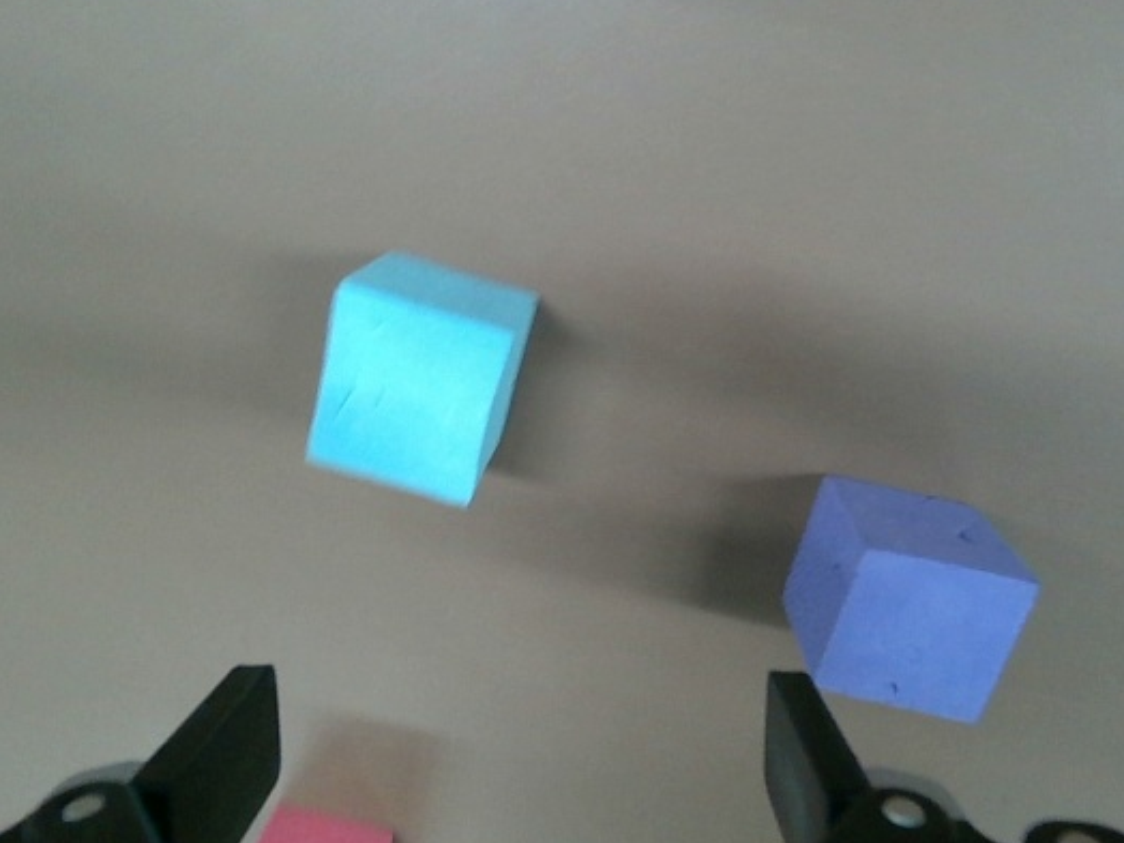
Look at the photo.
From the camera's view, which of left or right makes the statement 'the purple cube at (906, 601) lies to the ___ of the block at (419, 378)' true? right
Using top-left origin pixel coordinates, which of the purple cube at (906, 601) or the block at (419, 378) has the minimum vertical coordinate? the block
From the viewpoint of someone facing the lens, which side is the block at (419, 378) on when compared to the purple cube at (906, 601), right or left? right
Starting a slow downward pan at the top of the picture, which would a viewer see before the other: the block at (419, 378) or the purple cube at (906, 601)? the block
